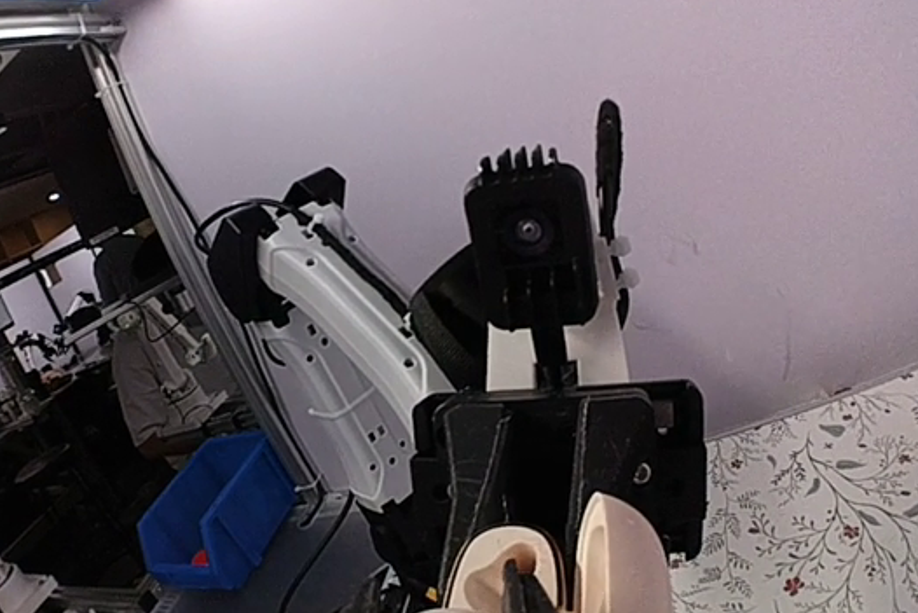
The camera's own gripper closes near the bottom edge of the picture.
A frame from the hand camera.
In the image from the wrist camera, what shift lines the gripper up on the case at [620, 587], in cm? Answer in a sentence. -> The planar move that aligns the end effector with the case at [620, 587] is 2.9 centimeters right and 0.6 centimeters up.
